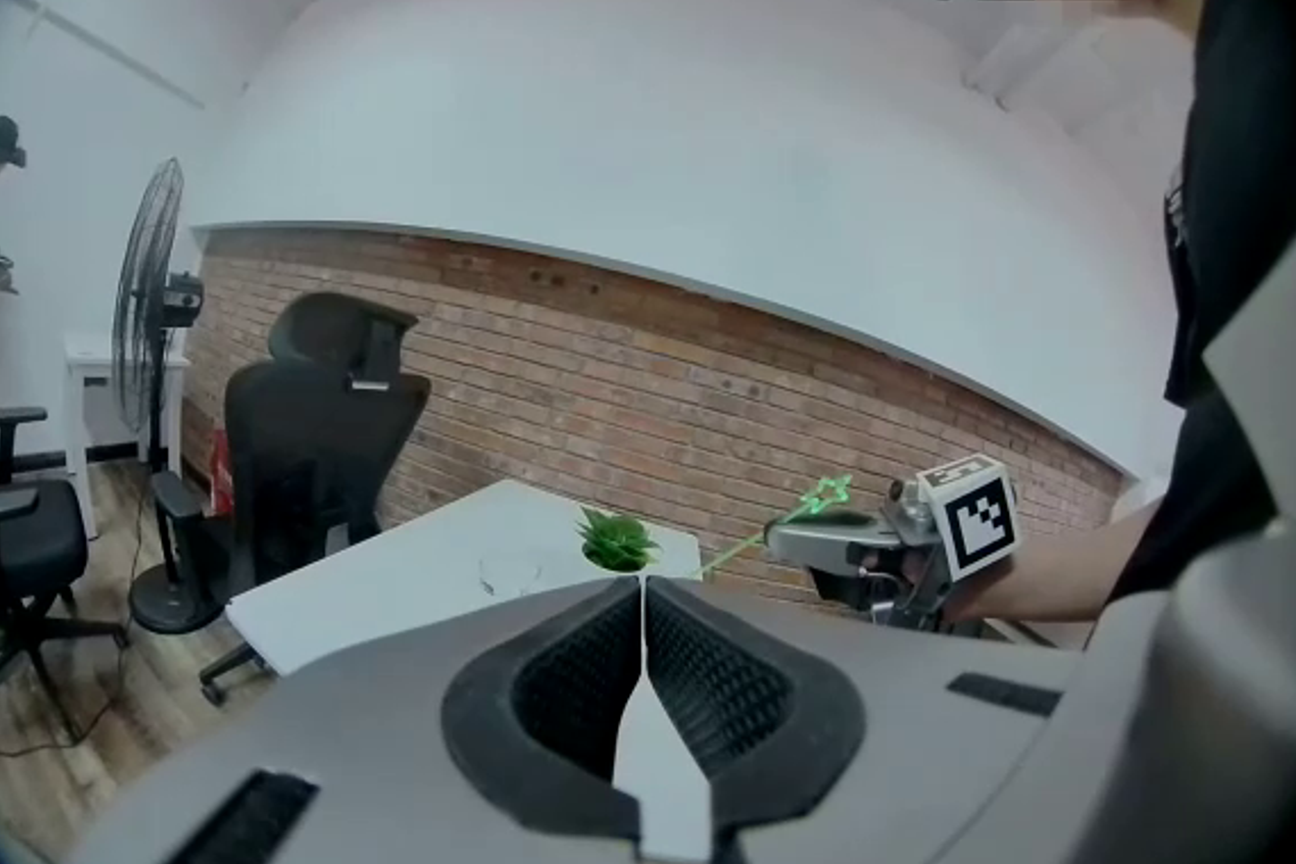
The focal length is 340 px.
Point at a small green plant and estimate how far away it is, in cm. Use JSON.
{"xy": [615, 542], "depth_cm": 52.1}
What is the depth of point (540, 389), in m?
1.013
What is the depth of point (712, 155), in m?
0.836
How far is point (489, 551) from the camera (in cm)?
61.1
